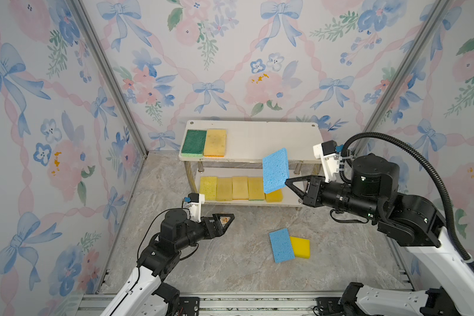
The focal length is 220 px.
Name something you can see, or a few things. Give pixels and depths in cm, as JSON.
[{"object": "yellow orange-backed sponge", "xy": [240, 189], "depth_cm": 97.5}, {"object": "green scouring sponge", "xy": [194, 142], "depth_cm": 74.9}, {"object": "pale yellow sponge under stack", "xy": [215, 146], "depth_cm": 74.0}, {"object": "pale yellow centre sponge", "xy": [224, 184], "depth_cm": 99.1}]
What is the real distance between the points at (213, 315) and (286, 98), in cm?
92.4
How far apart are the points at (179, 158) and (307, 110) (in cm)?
67.6
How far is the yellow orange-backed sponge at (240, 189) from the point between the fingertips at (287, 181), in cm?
43.3
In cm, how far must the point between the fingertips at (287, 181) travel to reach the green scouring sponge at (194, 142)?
35.6
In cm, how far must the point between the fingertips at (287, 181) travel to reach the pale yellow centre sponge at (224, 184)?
47.1
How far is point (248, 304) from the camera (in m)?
0.775
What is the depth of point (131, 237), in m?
0.918
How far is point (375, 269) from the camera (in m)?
0.846
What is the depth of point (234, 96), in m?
1.020
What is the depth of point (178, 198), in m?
1.042
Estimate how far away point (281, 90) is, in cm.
99.0
